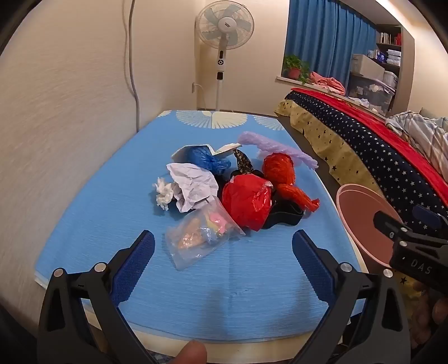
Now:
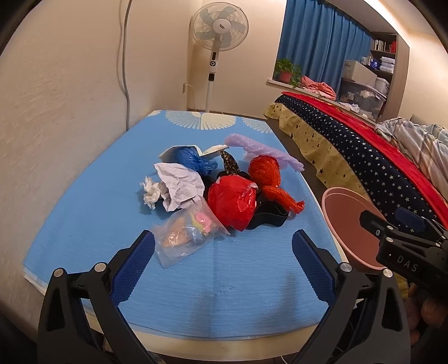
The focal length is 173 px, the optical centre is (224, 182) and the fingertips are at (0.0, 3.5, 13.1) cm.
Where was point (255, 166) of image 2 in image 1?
[270, 164]
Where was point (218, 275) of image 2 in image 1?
[234, 276]
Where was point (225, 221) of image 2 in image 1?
[240, 221]
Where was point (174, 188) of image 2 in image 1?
[188, 189]
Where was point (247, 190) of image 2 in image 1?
[262, 189]
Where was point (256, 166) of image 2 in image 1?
[270, 164]
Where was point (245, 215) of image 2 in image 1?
[261, 215]
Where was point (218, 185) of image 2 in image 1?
[232, 184]
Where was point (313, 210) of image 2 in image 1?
[328, 208]
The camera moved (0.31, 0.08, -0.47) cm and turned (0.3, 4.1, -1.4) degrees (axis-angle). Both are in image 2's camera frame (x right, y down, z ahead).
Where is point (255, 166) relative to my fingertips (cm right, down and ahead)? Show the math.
Match in image 1: (270, 164)
Lens distortion: small
With the camera's turn undone = (270, 164) rotated by (-0.3, -4.1, 1.4) degrees = (257, 166)
Shift in x = 257 - 255 = 2 px, too small to triangulate
Depth by eye ≈ 28.3 cm
Right of the camera ≈ 5.2 cm
Down from the camera ≈ -2.7 cm
Offset = (right, down, depth) - fingertips = (5.2, -2.7, 28.3) - (0.0, 3.5, 13.1) = (5.2, -6.2, 15.2) cm
Between the fingers? no
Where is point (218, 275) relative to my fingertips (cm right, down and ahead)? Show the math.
Match in image 1: (234, 276)
Lens distortion: too large to triangulate
Depth by eye ≈ 18.1 cm
Right of the camera ≈ -0.6 cm
Down from the camera ≈ 10.7 cm
Offset = (right, down, depth) - fingertips = (-0.6, 10.7, 18.1) - (0.0, 3.5, 13.1) = (-0.6, 7.2, 5.0) cm
Between the fingers? no
